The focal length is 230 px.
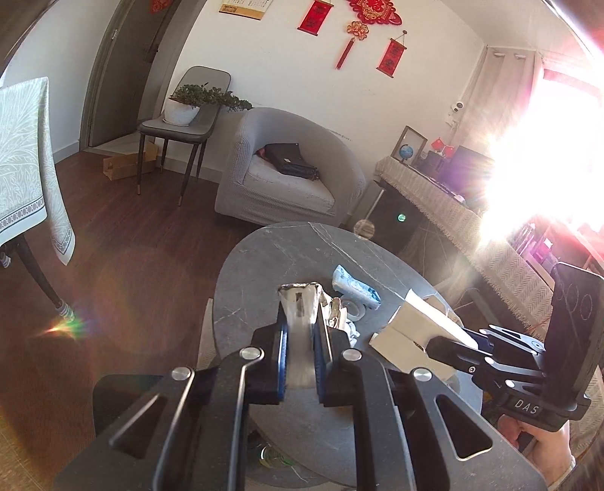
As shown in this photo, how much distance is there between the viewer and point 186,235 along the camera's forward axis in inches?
41.45

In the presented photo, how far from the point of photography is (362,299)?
293mm

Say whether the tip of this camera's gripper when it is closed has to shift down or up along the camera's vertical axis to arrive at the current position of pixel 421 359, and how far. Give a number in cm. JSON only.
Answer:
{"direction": "down", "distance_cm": 4.8}

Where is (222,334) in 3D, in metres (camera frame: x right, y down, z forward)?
(-0.073, 0.080, 0.203)

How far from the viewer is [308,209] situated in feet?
3.817

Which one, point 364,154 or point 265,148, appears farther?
point 364,154

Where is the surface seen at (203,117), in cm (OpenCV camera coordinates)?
(-60.7, -83.9, 119.8)

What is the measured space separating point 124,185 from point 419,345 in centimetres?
164.2

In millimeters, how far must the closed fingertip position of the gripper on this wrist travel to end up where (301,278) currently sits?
189

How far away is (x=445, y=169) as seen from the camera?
5.027 ft

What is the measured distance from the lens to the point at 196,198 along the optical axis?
135.0cm

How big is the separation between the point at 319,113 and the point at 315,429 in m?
1.684

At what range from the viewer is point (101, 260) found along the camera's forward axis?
69.7cm

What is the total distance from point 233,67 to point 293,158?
31.46 inches

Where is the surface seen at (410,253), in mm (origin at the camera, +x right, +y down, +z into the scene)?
(909, 22, 1752)

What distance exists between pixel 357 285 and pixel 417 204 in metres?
1.164

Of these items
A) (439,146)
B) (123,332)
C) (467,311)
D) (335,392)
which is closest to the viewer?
(335,392)

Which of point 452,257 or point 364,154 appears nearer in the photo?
point 452,257

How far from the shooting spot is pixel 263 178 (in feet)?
3.432

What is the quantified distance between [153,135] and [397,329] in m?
1.340

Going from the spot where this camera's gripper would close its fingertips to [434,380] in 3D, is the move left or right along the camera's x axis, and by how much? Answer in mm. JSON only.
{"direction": "right", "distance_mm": 45}

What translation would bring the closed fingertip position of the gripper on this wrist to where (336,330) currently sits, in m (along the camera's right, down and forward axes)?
(0.016, 0.000, -0.035)

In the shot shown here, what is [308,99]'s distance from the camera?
53.16 inches

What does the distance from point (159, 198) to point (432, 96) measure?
212.1 centimetres

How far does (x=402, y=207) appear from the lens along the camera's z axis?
5.245 ft

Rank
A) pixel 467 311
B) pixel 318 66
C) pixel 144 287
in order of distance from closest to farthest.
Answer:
pixel 144 287 → pixel 467 311 → pixel 318 66

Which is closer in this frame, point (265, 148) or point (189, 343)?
point (189, 343)
